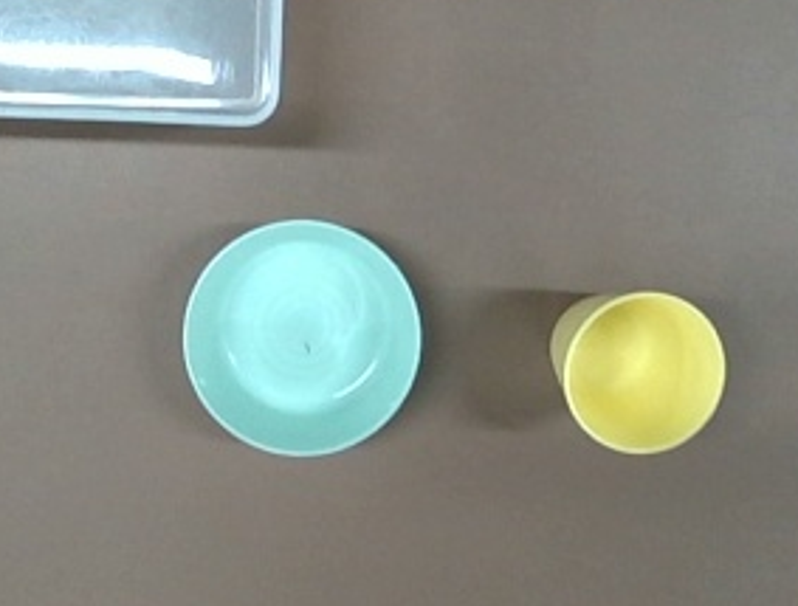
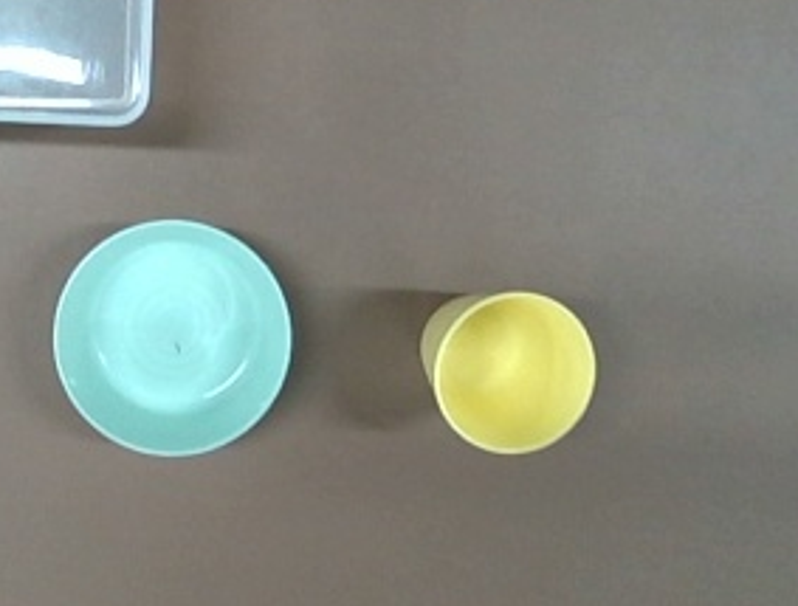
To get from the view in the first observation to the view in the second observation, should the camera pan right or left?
right
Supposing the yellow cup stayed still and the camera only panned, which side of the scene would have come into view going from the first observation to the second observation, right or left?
right
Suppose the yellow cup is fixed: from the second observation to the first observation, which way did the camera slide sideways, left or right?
left
